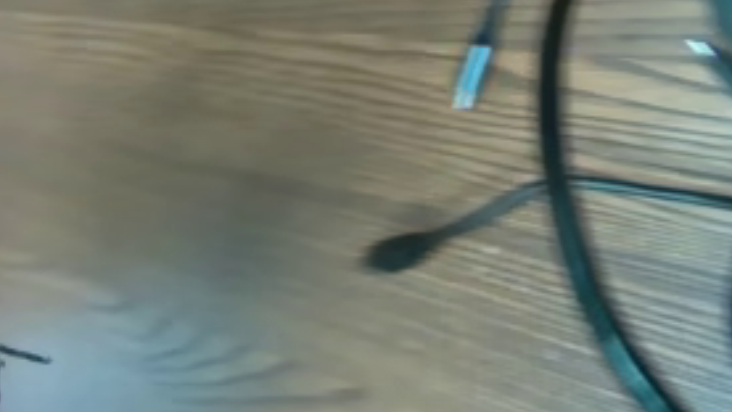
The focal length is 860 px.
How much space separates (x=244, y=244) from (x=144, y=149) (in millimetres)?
96

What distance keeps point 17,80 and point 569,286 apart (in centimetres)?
41.6

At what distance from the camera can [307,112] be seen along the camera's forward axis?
1.388 feet

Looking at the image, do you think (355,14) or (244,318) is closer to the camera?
(355,14)

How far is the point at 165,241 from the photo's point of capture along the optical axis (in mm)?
501

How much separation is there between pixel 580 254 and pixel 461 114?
78mm

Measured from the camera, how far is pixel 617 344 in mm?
335

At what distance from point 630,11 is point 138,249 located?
0.324 metres

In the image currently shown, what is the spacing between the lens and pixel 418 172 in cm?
38.4

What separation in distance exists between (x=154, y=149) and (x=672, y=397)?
1.025 ft

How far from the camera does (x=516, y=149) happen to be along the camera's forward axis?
35.2 cm

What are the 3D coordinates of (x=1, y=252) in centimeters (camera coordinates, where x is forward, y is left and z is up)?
(61.6, 25.1, -3.0)

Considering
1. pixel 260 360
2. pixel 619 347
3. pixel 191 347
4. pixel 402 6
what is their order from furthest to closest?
pixel 191 347 > pixel 260 360 > pixel 402 6 > pixel 619 347

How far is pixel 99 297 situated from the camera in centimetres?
54.7

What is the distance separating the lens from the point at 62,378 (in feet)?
1.903

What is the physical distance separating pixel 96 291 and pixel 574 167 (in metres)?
0.333

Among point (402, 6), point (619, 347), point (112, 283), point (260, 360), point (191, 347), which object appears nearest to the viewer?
point (619, 347)

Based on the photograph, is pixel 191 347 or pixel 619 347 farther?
pixel 191 347

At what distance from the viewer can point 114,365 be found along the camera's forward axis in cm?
54.3

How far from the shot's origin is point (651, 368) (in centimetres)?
32.7

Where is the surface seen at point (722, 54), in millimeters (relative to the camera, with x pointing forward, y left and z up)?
(294, -128, 54)

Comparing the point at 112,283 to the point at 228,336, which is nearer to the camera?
the point at 228,336

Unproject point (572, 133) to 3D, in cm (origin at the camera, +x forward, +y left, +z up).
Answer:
(33.6, -8.2, 2.9)
